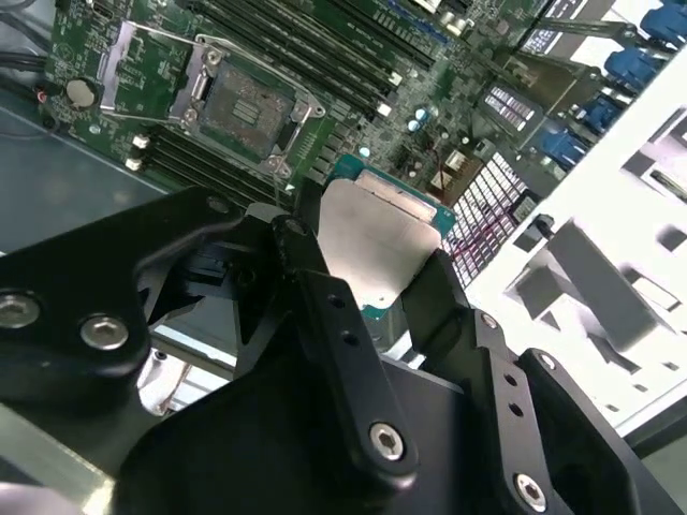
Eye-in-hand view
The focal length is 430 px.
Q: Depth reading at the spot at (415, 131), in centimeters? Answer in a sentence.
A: In camera coordinates, the spot at (415, 131) has a depth of 32.3 centimetres.
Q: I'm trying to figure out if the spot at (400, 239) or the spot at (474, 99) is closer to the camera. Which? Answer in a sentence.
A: From the camera's viewpoint, the closer of the spot at (400, 239) and the spot at (474, 99) is the spot at (400, 239).
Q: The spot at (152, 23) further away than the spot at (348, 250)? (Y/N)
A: Y
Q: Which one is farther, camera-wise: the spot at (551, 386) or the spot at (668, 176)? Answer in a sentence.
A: From the camera's viewpoint, the farther of the spot at (551, 386) and the spot at (668, 176) is the spot at (668, 176).
